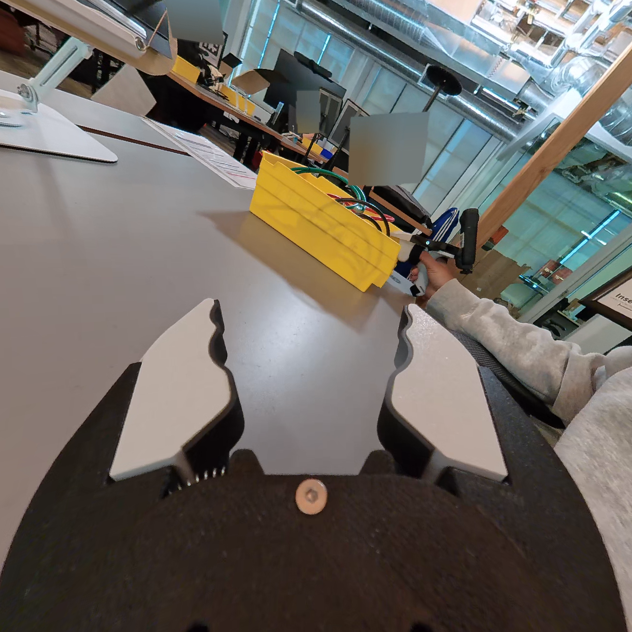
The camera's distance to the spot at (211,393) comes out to 8 cm.
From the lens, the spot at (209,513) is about 5 cm away.
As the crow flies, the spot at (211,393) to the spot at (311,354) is 19 cm.
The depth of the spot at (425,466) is 6 cm.
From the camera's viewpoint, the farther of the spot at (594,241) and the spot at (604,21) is the spot at (594,241).
